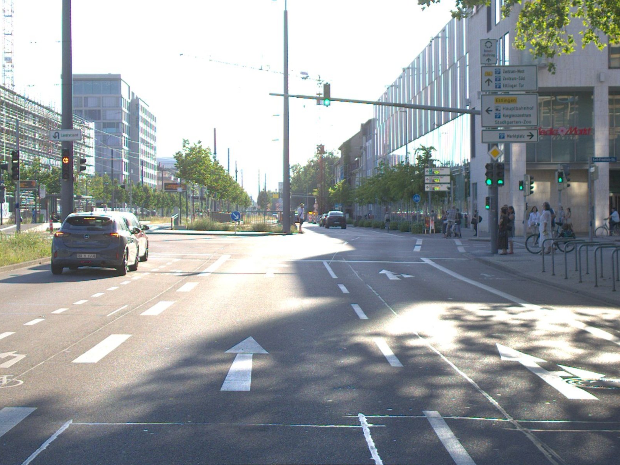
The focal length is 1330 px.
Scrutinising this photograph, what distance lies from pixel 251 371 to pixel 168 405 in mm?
2388

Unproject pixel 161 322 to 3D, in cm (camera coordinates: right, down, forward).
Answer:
(-205, 123, 1828)

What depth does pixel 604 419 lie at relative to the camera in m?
10.4

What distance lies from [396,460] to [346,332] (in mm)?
8965

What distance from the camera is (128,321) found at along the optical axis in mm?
18236

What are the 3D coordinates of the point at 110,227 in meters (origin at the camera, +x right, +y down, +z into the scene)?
(-4.57, -0.12, 30.40)

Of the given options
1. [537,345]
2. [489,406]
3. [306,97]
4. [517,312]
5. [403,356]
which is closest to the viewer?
[489,406]

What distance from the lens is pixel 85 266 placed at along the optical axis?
30714 mm

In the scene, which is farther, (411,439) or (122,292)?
(122,292)

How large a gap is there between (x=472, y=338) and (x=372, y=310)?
14.0ft

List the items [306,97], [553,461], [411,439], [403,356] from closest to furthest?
[553,461] → [411,439] → [403,356] → [306,97]

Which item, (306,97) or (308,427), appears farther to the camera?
(306,97)

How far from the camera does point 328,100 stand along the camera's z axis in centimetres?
4793

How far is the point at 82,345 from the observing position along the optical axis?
15172 mm

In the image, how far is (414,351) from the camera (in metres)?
15.2

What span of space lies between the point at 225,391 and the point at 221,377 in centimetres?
87

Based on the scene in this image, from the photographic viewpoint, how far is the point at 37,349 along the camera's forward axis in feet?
48.3

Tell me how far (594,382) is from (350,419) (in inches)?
145

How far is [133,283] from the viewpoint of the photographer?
1085 inches

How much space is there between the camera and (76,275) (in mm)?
30457

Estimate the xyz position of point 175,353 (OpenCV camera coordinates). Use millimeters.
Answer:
(-1468, 1311, 14504)

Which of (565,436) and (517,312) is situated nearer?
(565,436)

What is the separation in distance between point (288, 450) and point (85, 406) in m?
2.50
